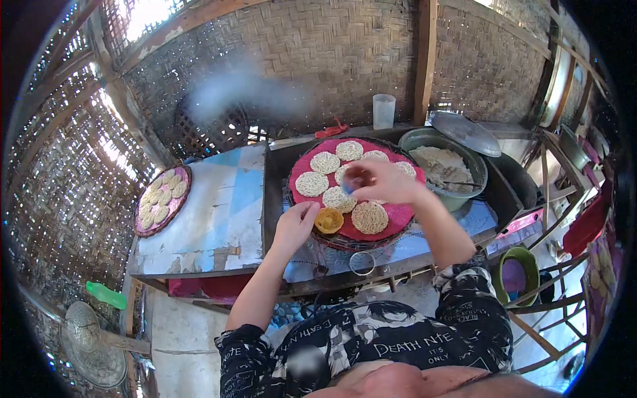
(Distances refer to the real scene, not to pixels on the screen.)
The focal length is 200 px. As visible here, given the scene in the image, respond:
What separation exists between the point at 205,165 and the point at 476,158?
1168mm

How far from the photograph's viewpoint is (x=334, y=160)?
56.6 cm

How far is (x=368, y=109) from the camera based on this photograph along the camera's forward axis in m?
0.942

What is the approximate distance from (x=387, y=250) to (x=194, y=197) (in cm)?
73.1

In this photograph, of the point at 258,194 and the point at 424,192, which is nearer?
the point at 424,192

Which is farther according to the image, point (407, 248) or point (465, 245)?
point (407, 248)

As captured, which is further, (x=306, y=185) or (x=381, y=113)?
(x=381, y=113)

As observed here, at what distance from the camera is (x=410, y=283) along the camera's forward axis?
1222mm

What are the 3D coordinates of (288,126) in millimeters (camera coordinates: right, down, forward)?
(-149, -366, 954)

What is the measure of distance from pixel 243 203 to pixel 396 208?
0.442 metres

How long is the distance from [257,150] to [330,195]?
41.2cm

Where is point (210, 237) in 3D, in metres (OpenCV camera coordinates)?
(-0.323, 0.112, 0.541)

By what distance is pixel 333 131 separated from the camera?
0.965m

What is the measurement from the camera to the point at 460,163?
751 millimetres

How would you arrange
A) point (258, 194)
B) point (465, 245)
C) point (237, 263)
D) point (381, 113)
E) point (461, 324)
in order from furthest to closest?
point (381, 113), point (258, 194), point (237, 263), point (465, 245), point (461, 324)

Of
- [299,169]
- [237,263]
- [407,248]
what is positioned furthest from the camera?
[407,248]

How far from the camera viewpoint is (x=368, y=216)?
0.437 metres

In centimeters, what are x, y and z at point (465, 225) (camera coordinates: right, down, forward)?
(61.1, 10.4, 68.2)

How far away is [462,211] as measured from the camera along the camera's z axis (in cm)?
72.7

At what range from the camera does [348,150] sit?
22.77 inches

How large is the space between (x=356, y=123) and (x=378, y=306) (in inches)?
35.02

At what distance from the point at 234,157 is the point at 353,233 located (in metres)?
0.571

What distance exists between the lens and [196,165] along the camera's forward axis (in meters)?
0.758
